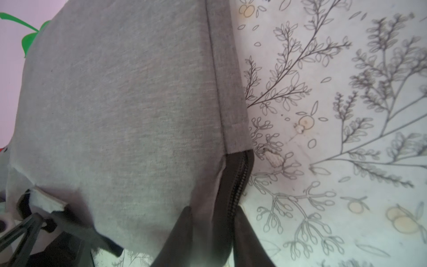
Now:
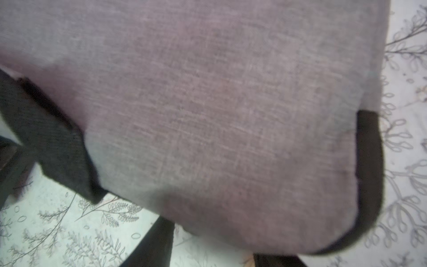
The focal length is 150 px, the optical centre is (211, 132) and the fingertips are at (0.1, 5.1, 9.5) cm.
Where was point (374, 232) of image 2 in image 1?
[295, 246]
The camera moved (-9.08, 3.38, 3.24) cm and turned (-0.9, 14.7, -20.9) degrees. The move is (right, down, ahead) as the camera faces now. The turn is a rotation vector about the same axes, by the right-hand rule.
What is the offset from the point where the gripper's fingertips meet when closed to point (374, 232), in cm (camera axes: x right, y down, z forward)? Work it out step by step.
Same point in image 1: (295, 246)
Lens distortion: small
Corrected for the turn = (295, 246) rotated by (0.9, -14.7, 20.9) degrees = (210, 249)
Shift in x = 210 - 374 = -164 px
Pixels from centre = 210 - 211 = -1 px
Depth = (focal length * move right - pixels from centre * move ahead) / shift = (150 * (-9.08) - (-1) * 3.24) / (-164) = (-1362 - (-3.24)) / (-164) = -1358.76 / (-164) = 8.3 cm
Right of the camera: about 9.1 cm
Down from the camera: about 5.2 cm
Offset = (right, down, depth) - fingertips = (9.1, 5.2, 8.3) - (0.1, 5.1, 9.5) = (9.0, 0.1, -1.2) cm
Is that point where the fingertips would close? no
